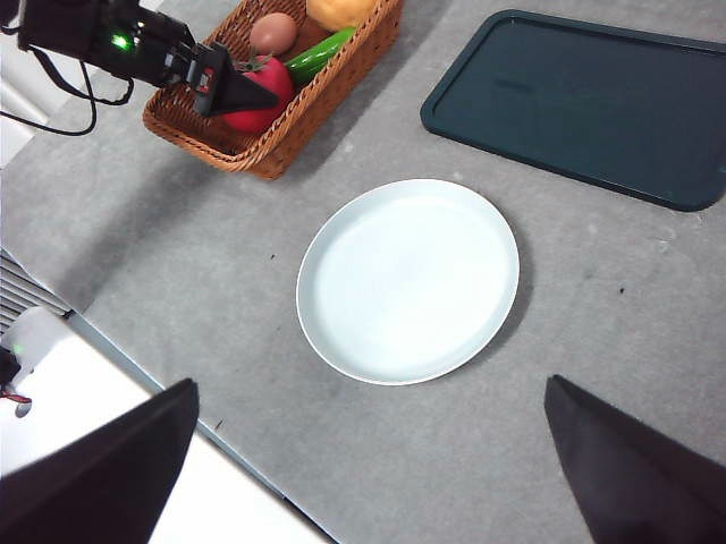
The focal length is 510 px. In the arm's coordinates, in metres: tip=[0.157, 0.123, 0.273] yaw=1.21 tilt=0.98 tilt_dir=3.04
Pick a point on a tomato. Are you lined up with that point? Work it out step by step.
Tomato: pixel (268, 73)
Where the gripper would land if it went straight down: (512, 521)
Offset right in the picture ≈ -0.168 m
Offset up in the picture ≈ 0.390 m
Picture right, in the arm's axes = (cos(yaw), sin(yaw)) = (cos(1.21), sin(1.21)) = (0.353, 0.936)
Picture up, in the arm's axes = (-sin(yaw), cos(yaw)) = (-0.936, 0.353)
Move = offset right × picture right + offset up × picture up = -0.168 × (0.353, 0.936) + 0.390 × (-0.936, 0.353) = (-0.424, -0.020) m
Target = tip + move = (0.157, 0.123) + (-0.424, -0.020) = (-0.267, 0.103) m
Length of the move = √((-0.424)² + (-0.020)²) = 0.424 m
Lined up (within 0.02 m)? 0.424 ≥ 0.02, so no
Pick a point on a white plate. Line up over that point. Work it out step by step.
White plate: pixel (410, 277)
Where the gripper would land if it went straight down: (512, 521)
Offset right in the picture ≈ -0.057 m
Offset up in the picture ≈ 0.184 m
Picture right, in the arm's axes = (cos(yaw), sin(yaw)) = (cos(1.21), sin(1.21)) = (0.353, 0.936)
Picture up, in the arm's axes = (-sin(yaw), cos(yaw)) = (-0.936, 0.353)
Move = offset right × picture right + offset up × picture up = -0.057 × (0.353, 0.936) + 0.184 × (-0.936, 0.353) = (-0.192, 0.012) m
Target = tip + move = (0.157, 0.123) + (-0.192, 0.012) = (-0.035, 0.135) m
Length of the move = √((-0.192)² + 0.012²) = 0.192 m
Lined up before the move (within 0.02 m)? 0.192 ≥ 0.02, so no
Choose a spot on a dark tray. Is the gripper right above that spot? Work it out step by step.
Dark tray: pixel (606, 107)
Where the gripper would land if it went straight down: (512, 521)
Offset right in the picture ≈ 0.123 m
Offset up in the picture ≈ 0.316 m
Picture right, in the arm's axes = (cos(yaw), sin(yaw)) = (cos(1.21), sin(1.21)) = (0.353, 0.936)
Picture up, in the arm's axes = (-sin(yaw), cos(yaw)) = (-0.936, 0.353)
Move = offset right × picture right + offset up × picture up = 0.123 × (0.353, 0.936) + 0.316 × (-0.936, 0.353) = (-0.252, 0.227) m
Target = tip + move = (0.157, 0.123) + (-0.252, 0.227) = (-0.095, 0.350) m
Length of the move = √((-0.252)² + 0.227²) = 0.339 m
Lined up (within 0.02 m)? 0.339 ≥ 0.02, so no
